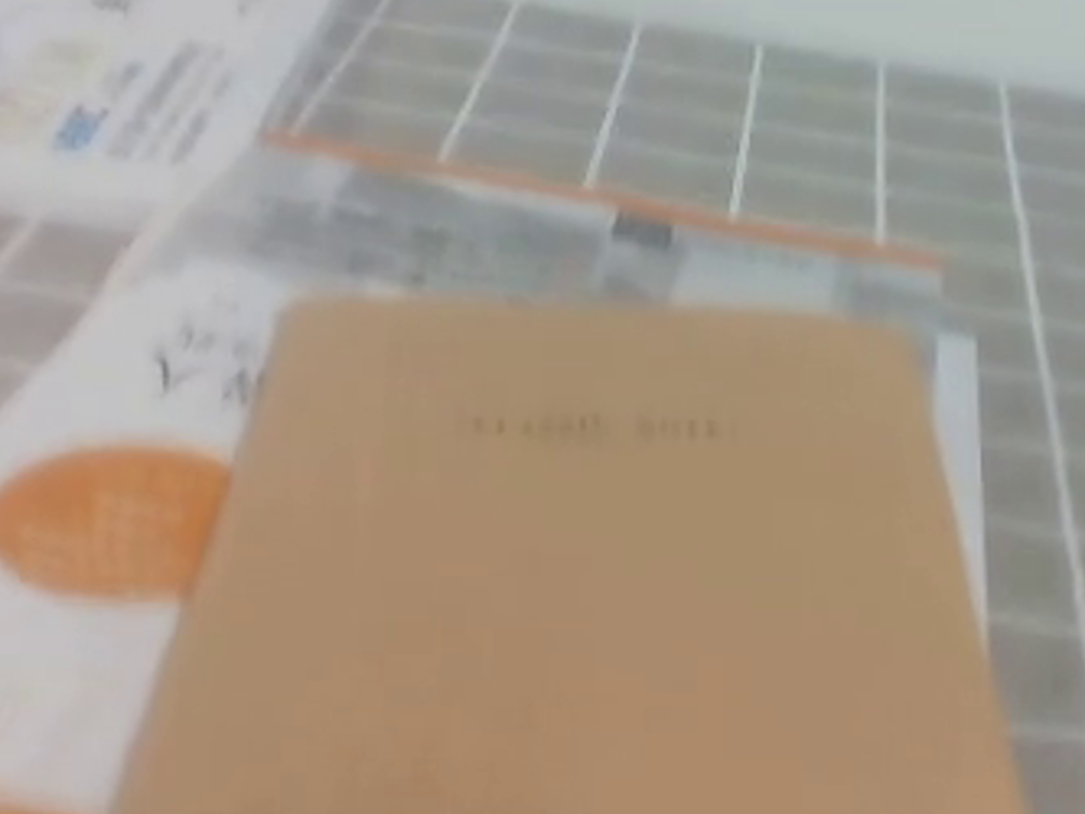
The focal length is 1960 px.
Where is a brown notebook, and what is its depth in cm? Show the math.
Position in the image: (575, 659)
Edge pixels: (180, 633), (975, 633)
Size in the image = 975 - 180 = 795 px
True size ~ 13.7 cm
Depth = focal length * true size / size in the image = 1960 * 13.7 / 795 = 33.8 cm
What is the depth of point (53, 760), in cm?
30.8
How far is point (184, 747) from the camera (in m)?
0.31
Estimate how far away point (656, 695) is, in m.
0.33
